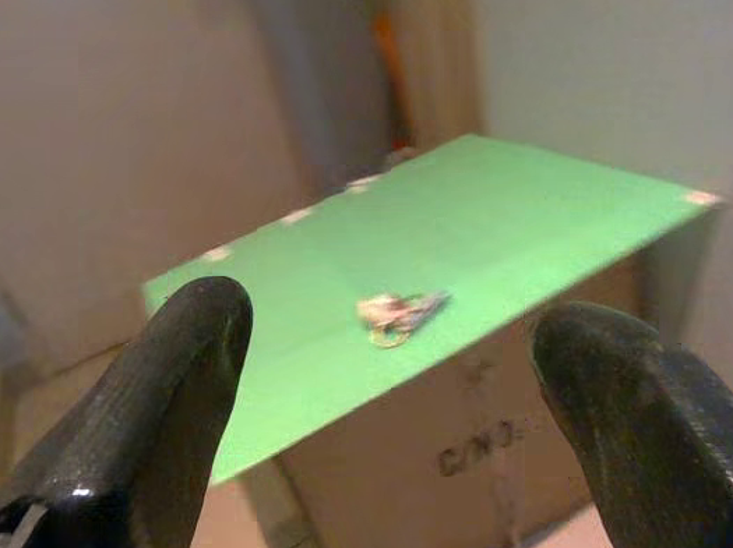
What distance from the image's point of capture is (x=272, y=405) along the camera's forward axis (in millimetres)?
469

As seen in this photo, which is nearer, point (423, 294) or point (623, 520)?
point (623, 520)

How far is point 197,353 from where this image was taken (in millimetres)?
74

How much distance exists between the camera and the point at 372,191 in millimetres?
803

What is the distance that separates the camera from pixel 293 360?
0.509 metres

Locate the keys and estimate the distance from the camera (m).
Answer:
[397, 313], 0.515 m

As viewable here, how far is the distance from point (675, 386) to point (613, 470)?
0.055 ft

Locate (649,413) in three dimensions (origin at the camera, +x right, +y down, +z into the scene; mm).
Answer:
(36, 18, 71)

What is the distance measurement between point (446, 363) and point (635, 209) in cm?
27.7

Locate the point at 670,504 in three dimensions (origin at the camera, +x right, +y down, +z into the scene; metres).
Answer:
(0.036, 0.028, 0.067)

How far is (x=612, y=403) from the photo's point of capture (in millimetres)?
80

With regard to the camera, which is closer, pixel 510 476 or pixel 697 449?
pixel 697 449

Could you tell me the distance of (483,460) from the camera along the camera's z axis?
693 millimetres

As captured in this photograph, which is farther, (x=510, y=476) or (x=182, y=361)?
(x=510, y=476)

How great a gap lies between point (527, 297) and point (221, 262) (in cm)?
41.3

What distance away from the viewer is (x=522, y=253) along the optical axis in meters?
0.565

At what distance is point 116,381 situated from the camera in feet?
0.216
